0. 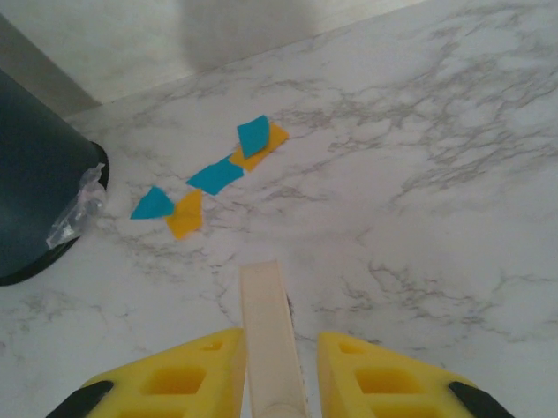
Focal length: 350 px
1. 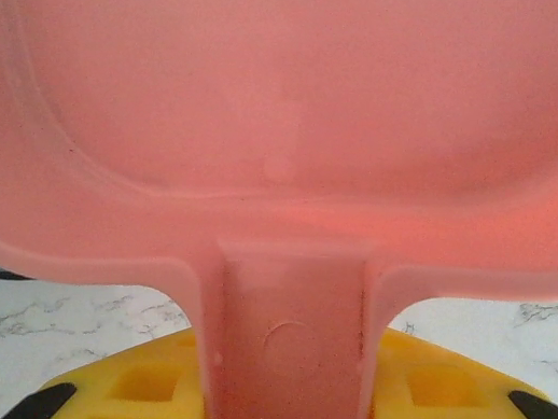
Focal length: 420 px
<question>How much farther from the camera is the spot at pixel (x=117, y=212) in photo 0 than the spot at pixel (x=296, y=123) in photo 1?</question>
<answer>13.4in.</answer>
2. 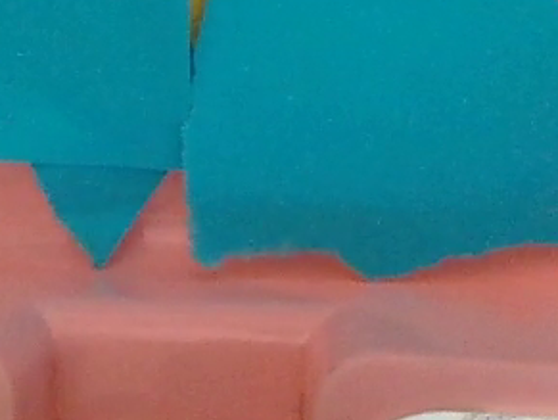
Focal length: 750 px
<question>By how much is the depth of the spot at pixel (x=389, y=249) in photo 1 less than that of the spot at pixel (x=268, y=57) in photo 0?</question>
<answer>16.3in.</answer>
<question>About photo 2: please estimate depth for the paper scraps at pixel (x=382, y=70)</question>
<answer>3.2in.</answer>
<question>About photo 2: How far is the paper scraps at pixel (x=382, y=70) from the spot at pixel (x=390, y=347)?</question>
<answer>1.2in.</answer>
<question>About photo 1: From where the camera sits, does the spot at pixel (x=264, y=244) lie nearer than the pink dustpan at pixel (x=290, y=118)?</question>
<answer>Yes.</answer>
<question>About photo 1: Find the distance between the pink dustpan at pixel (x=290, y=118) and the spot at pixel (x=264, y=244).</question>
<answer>1.3in.</answer>
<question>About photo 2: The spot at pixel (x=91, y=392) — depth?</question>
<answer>2.6in.</answer>
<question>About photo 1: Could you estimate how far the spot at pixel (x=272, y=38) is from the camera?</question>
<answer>3.3in.</answer>
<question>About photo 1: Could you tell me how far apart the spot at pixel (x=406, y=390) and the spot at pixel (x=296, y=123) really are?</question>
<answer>2.1in.</answer>
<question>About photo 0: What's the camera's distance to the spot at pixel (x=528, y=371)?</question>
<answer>8.4in.</answer>
